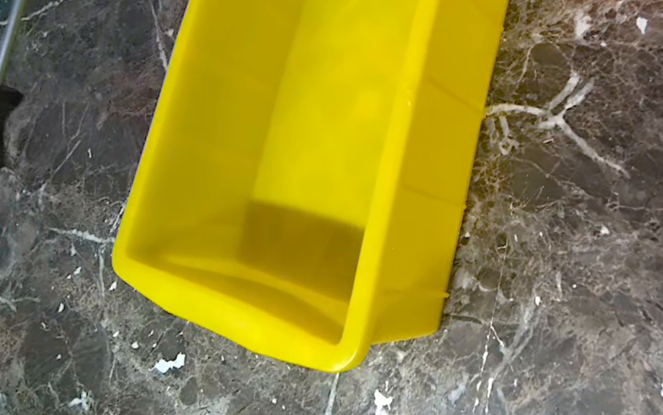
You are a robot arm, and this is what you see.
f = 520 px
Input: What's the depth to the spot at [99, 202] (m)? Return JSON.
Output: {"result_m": 0.515}
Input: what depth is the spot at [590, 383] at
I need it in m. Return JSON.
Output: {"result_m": 0.216}
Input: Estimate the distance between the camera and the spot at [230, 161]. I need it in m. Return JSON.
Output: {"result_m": 0.348}
